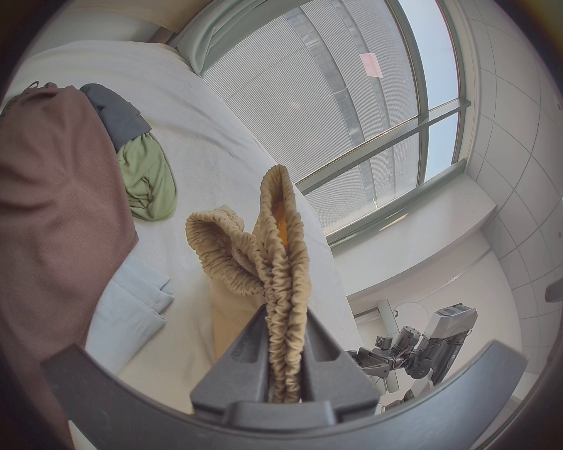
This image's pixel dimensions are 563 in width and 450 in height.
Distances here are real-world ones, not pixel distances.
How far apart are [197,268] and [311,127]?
1346 mm

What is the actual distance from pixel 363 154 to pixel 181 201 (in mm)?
1559

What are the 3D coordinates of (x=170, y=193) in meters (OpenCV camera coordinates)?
(-0.169, -0.048, 0.197)

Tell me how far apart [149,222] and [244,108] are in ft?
3.726

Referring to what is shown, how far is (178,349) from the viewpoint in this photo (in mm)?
129

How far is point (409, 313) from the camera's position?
1.709 m

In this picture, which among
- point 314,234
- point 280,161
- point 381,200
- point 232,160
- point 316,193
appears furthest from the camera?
point 381,200

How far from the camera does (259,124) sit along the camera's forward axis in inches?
41.07

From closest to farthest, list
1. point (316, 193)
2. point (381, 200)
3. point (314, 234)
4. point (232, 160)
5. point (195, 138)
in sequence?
point (195, 138) < point (232, 160) < point (314, 234) < point (316, 193) < point (381, 200)

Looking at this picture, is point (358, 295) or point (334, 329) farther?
point (358, 295)

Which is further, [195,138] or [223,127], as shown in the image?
[223,127]

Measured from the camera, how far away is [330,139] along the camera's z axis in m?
1.254

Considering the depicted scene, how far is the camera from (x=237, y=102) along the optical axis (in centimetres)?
88.2

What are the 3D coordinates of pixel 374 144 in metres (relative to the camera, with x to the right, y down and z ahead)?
(0.912, -0.786, 1.241)

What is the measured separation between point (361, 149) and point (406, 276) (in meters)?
1.976

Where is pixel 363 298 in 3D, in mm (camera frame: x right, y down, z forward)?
(1360, 1213, 2176)

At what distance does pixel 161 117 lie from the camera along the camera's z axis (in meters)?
0.244

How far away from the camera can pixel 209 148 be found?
0.387m

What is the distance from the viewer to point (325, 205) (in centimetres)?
178.8

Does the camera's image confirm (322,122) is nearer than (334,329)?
No

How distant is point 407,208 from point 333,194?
1.188m

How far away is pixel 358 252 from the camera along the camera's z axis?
1.998 m

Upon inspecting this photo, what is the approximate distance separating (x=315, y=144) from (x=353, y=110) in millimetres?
465
